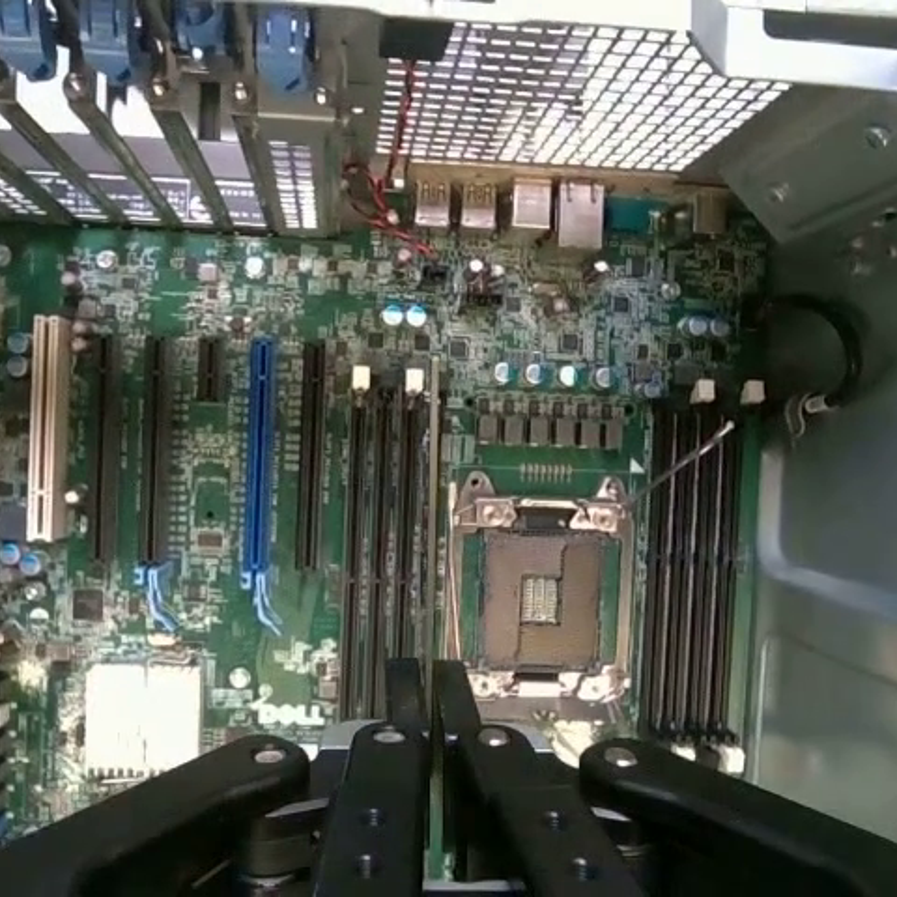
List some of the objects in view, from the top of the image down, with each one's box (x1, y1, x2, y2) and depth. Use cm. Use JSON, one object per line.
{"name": "blue plastic clip", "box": [78, 0, 150, 86], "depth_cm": 17.0}
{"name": "blue plastic clip", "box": [256, 7, 314, 93], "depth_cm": 17.2}
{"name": "white PCI slot", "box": [26, 316, 73, 542], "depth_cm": 27.6}
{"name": "black PCIe slot", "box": [88, 335, 123, 562], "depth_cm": 28.7}
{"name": "blue PCIe slot", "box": [241, 336, 282, 634], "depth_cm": 28.7}
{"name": "black PCIe slot", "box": [138, 336, 172, 564], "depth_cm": 29.1}
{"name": "black RAM slot", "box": [196, 336, 226, 404], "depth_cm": 28.6}
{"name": "black PCIe slot", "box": [295, 342, 325, 570], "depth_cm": 28.9}
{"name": "black PCIe slot", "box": [364, 387, 396, 716], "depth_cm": 29.1}
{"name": "black PCIe slot", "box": [338, 396, 370, 719], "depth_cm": 29.7}
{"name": "black PCIe slot", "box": [391, 396, 426, 658], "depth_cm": 29.2}
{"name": "black RAM slot", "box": [639, 406, 675, 736], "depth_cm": 30.3}
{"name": "black PCIe slot", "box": [688, 411, 723, 738], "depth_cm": 30.4}
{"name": "black PCIe slot", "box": [710, 434, 742, 738], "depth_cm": 30.2}

